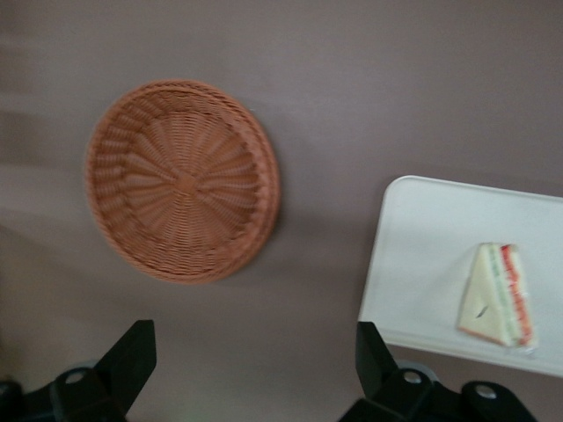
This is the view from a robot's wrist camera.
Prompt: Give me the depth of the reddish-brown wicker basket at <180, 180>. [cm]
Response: around 52.7 cm

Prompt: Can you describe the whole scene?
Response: A round, reddish-brown wicker basket sits empty on a plain greyish surface. To its right is a white tray with a triangular sandwich on it. Two black gripper parts reach in from the bottom edge.

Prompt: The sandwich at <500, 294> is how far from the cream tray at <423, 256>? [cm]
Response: around 12.6 cm

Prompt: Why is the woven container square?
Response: It isn't square; it's round.

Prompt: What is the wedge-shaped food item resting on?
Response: It is resting on a white rectangular tray.

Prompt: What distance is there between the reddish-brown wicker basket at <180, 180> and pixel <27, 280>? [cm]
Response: around 35.9 cm

